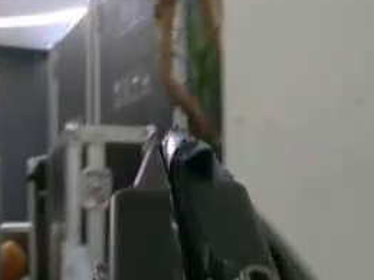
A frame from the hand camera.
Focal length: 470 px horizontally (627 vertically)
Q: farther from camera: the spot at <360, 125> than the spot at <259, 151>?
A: no
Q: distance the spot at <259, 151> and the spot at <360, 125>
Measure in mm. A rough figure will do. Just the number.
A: 175
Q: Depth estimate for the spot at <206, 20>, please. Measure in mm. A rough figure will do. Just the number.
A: 1374
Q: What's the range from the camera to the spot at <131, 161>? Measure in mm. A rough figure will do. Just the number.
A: 1213
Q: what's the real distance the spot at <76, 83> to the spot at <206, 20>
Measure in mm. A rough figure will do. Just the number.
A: 1244
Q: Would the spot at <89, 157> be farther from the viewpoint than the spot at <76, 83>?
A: no
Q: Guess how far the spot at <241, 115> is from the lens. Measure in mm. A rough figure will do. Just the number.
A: 768
